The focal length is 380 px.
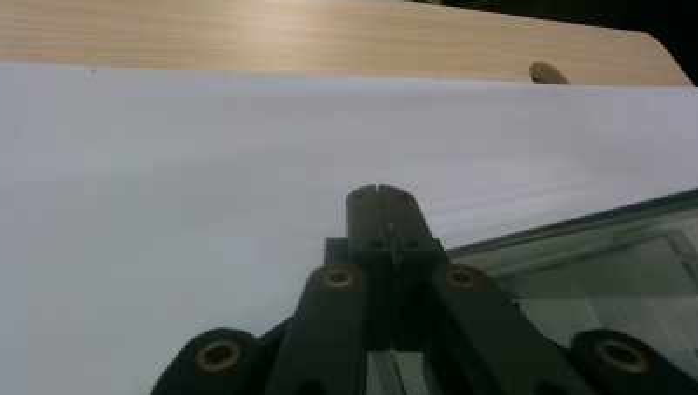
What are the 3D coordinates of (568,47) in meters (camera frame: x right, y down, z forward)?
(0.223, -0.152, 0.385)

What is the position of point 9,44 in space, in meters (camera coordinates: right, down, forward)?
(-0.174, -0.078, 0.188)

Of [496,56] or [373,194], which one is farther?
[496,56]

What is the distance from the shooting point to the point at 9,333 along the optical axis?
0.404ft

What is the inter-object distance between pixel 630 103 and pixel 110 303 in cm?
41.0

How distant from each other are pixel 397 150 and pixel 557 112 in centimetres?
15.6

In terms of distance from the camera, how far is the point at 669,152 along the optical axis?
0.32 meters

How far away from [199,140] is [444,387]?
152 millimetres

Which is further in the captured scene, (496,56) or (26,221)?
(496,56)

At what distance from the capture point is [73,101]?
16.3 centimetres

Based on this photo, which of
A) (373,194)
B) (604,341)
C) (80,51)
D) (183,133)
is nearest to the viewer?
(604,341)

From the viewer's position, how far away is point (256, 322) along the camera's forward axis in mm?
152

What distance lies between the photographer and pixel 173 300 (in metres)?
0.14

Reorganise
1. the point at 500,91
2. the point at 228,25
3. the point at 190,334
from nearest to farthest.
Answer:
the point at 190,334
the point at 228,25
the point at 500,91

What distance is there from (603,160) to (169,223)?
0.29 metres

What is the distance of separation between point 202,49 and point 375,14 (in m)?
0.14

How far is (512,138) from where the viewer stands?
256mm

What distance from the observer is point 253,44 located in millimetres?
244

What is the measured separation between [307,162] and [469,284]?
0.434 feet

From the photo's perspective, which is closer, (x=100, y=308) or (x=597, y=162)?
(x=100, y=308)

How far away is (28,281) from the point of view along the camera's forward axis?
13.1cm

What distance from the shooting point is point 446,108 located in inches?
9.65

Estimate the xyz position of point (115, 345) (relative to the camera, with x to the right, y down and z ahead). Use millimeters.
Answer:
(-83, 53, 132)
